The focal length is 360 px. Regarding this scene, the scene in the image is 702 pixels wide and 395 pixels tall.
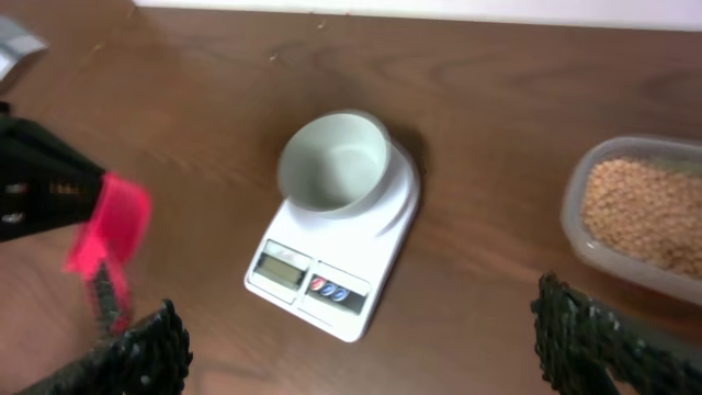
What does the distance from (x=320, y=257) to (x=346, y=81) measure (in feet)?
0.91

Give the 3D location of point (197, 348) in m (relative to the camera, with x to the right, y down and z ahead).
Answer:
(-0.173, 0.177, 0.409)

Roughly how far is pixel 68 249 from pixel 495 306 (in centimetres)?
61.2

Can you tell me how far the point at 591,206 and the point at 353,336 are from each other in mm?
242

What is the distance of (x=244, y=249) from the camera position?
0.45 metres

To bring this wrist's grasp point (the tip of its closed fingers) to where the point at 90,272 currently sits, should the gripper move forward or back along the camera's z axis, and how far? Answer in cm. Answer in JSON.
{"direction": "forward", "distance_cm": 8.8}

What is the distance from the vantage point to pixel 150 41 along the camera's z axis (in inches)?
30.14

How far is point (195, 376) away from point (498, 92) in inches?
19.23

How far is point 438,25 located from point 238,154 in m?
0.35

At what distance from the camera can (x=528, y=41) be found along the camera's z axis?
0.46m

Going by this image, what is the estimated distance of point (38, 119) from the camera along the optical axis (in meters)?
0.76

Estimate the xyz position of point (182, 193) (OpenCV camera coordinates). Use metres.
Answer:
(-0.245, -0.003, 0.527)

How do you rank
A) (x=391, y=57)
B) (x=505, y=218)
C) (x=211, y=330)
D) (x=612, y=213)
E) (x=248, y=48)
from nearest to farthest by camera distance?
(x=612, y=213) < (x=505, y=218) < (x=211, y=330) < (x=391, y=57) < (x=248, y=48)

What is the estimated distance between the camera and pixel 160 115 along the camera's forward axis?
0.63 metres

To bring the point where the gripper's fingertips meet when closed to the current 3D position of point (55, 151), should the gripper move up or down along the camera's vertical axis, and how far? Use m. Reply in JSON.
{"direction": "up", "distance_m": 0.063}

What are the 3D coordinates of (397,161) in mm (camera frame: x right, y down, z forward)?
(55, -37, 391)

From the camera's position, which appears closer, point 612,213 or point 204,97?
point 612,213

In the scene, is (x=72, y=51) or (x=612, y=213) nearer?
(x=612, y=213)

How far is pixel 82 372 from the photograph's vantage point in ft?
0.21

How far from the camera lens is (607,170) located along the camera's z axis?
0.996ft

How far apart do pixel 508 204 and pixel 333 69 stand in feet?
1.08

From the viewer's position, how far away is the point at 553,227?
0.35 m

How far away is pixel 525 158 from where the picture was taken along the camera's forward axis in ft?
1.28

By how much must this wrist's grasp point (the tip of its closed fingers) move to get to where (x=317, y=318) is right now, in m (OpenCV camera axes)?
(-0.031, 0.092, 0.273)

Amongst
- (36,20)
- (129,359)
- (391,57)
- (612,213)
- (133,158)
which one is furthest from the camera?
(36,20)

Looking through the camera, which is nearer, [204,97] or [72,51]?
[204,97]

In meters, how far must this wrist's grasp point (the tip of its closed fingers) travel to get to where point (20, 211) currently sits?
0.24
